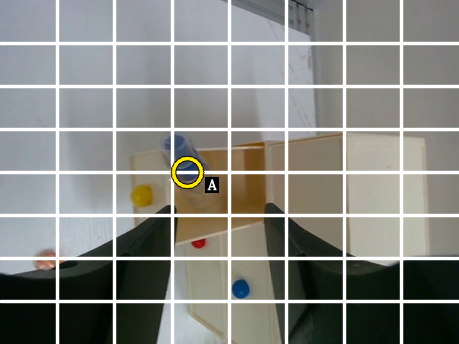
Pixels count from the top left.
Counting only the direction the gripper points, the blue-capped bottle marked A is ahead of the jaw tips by 5.3 centimetres.
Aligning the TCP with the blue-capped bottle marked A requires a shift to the left.
